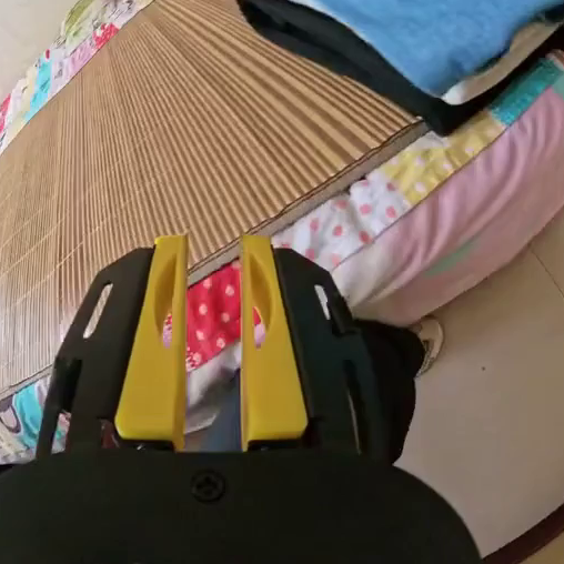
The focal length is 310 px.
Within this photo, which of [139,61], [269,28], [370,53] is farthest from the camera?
[139,61]

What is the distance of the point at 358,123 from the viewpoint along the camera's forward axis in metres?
0.263

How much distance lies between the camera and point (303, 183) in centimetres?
26.2

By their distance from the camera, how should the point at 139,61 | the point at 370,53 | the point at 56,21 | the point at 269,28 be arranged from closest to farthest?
1. the point at 370,53
2. the point at 269,28
3. the point at 139,61
4. the point at 56,21

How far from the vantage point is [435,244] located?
0.816 ft

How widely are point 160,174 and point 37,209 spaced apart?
33.9 cm

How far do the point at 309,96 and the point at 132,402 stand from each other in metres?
0.327

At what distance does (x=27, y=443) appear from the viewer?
33.1 centimetres

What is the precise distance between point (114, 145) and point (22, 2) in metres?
1.432

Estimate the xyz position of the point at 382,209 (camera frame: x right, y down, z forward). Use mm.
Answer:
(82, -56, 242)

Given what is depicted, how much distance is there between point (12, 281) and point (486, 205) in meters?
0.671

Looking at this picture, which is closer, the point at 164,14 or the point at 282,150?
the point at 282,150

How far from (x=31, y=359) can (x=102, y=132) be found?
392 millimetres

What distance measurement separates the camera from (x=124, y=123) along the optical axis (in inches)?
16.10

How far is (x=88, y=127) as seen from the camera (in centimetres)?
47.3

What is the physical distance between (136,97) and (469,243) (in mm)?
523

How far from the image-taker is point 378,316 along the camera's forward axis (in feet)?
0.963

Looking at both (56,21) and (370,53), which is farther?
(56,21)

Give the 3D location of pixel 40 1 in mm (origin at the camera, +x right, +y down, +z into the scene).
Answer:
(-1051, -1309, 754)

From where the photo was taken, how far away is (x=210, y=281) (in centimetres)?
26.5

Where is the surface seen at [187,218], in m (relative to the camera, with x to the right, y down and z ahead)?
(-0.094, -0.063, 0.295)

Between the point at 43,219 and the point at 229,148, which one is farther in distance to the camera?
the point at 43,219

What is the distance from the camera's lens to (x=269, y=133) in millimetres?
294
